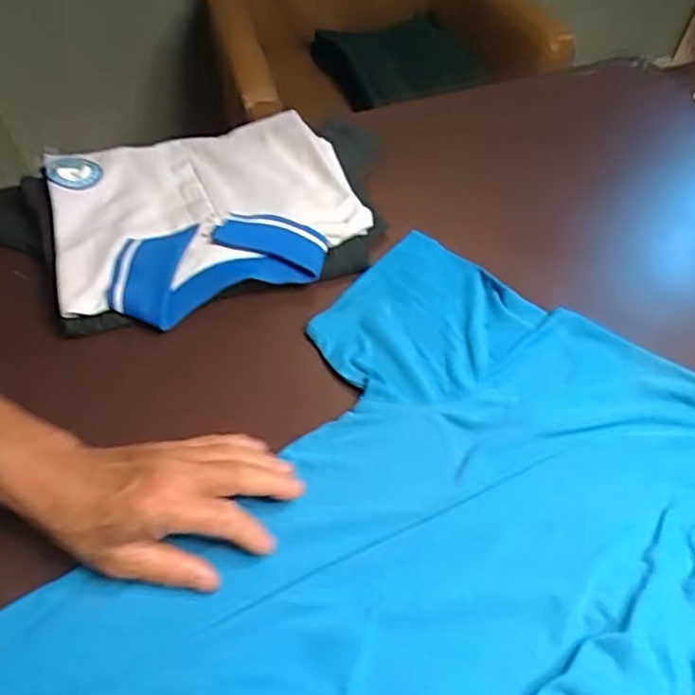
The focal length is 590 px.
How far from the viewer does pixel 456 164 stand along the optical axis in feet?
3.343

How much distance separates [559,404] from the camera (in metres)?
0.505

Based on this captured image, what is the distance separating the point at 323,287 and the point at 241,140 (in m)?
0.238

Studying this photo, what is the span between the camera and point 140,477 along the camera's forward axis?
0.391 m

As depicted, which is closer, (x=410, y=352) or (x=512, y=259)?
(x=410, y=352)

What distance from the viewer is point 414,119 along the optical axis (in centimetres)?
86.6

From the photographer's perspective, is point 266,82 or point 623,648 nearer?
point 623,648

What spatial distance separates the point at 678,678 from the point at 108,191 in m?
0.670

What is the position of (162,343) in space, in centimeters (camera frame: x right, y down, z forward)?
(-17.4, -0.4, 55.5)

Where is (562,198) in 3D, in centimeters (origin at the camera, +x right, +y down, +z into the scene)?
(40.1, -27.8, 109.8)

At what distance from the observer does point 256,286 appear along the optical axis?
0.562m

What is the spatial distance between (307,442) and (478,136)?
0.687 metres

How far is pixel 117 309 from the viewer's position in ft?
1.786

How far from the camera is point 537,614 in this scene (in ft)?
1.340

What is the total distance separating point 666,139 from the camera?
3.158 feet

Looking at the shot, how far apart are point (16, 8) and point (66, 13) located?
0.124 meters

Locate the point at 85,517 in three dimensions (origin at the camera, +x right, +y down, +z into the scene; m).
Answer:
(-0.168, 0.109, 0.378)

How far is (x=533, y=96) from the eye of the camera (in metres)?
0.896

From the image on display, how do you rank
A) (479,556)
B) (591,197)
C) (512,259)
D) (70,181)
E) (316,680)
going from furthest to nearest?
(512,259) → (591,197) → (70,181) → (479,556) → (316,680)

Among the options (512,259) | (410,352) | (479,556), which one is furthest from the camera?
(512,259)

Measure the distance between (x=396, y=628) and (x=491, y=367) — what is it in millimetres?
236

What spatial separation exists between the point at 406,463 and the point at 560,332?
0.202m

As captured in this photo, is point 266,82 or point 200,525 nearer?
point 200,525
